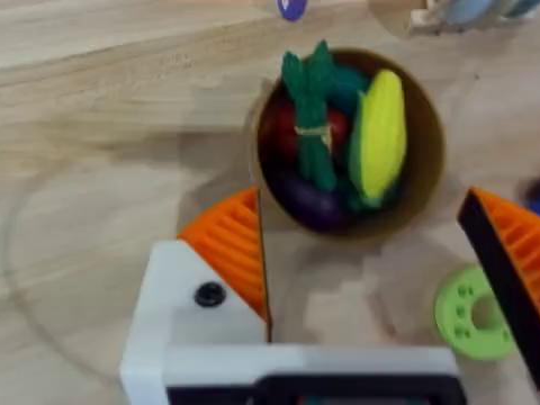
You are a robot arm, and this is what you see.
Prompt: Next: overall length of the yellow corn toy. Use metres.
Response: approx. 0.104 m

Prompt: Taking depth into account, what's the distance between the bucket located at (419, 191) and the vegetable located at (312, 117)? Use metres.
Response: approx. 0.100 m

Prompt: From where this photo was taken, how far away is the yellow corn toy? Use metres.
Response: approx. 0.278 m

